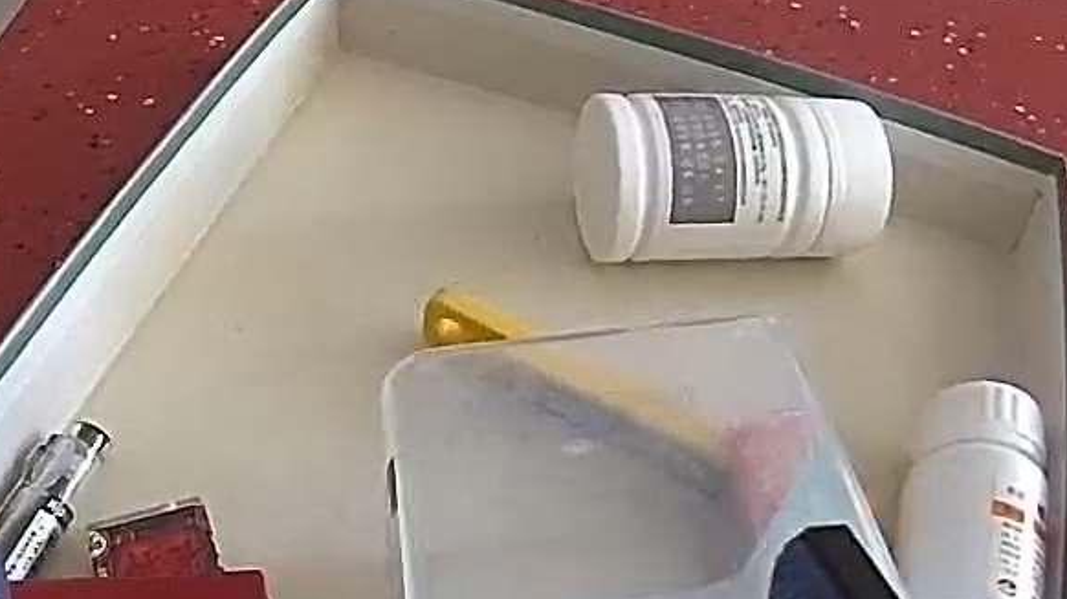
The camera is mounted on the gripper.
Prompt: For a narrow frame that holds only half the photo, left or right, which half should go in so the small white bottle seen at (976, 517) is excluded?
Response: Left.

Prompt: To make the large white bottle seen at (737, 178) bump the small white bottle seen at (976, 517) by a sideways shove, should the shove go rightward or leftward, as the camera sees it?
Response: Rightward.

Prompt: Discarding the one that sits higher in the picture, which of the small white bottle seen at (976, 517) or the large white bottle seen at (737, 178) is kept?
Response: The small white bottle.

